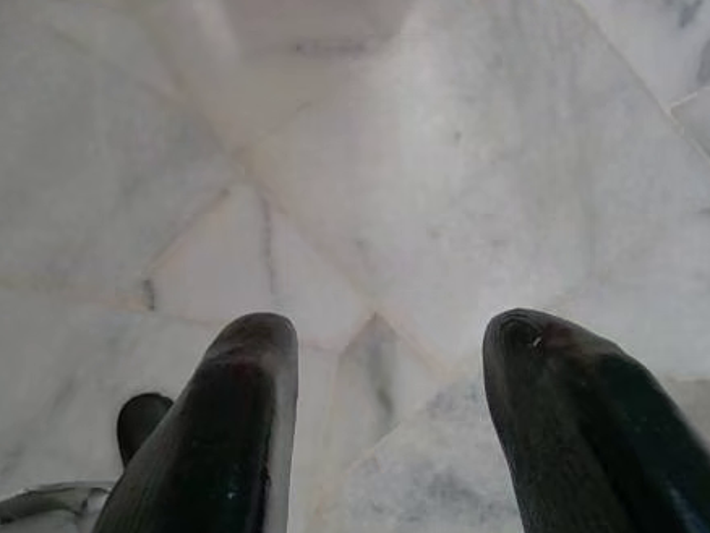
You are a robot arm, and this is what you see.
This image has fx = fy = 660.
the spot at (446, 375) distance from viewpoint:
65.7 cm
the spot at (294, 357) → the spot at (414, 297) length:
57.8 cm
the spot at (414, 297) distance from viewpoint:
66.4 cm
